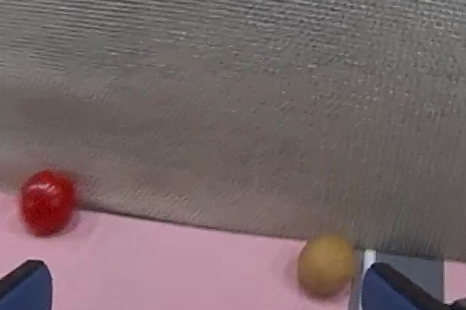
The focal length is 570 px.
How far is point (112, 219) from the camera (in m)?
0.239
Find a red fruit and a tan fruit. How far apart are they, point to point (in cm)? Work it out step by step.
Red fruit: pixel (48, 200), depth ≈ 22.8 cm
Tan fruit: pixel (325, 266), depth ≈ 21.2 cm
Difference in the image plane ≈ 11.5 cm
Depth difference = 22.8 − 21.2 = 1.6 cm
Distance = √(difference in the image plane² + depth difference²) = √(11.5² + 1.6²) = 11.6 cm
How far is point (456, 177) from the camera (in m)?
0.199
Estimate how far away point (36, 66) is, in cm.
21.4
